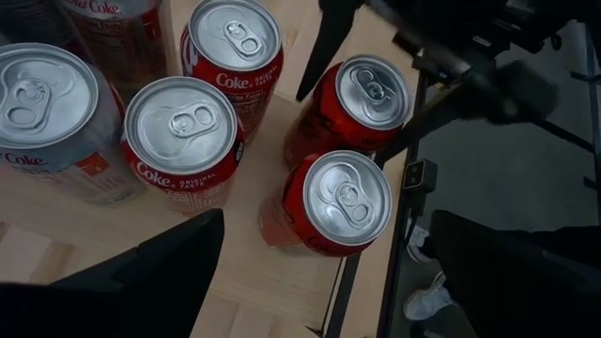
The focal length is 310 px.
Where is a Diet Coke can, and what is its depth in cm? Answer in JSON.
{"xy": [324, 215], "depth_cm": 16.3}
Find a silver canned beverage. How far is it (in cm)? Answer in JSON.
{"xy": [182, 144], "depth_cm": 15.3}
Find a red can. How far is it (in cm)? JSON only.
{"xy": [355, 113], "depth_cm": 18.8}
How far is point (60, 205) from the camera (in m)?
0.23
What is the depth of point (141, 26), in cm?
17.5
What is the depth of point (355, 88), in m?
0.19
